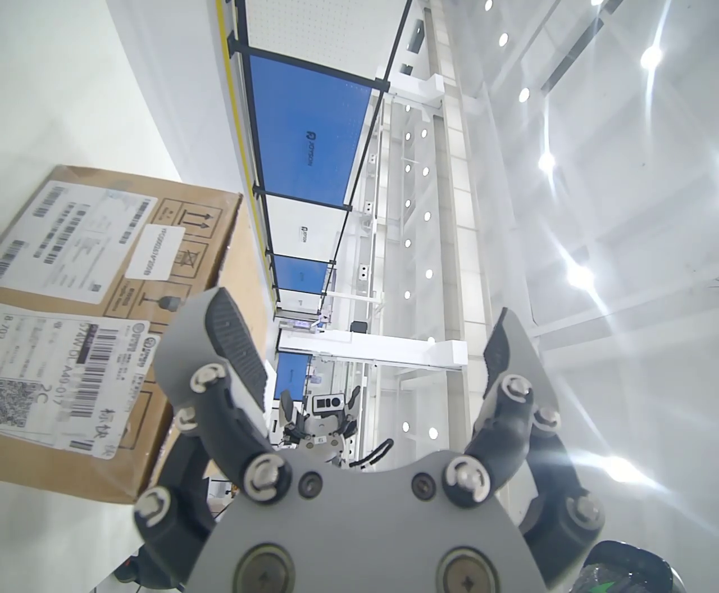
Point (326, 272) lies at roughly 4.55 m from the camera.
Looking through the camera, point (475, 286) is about 5.11 m away.
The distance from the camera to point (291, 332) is 6.19 m.
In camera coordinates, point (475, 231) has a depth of 5.41 m.
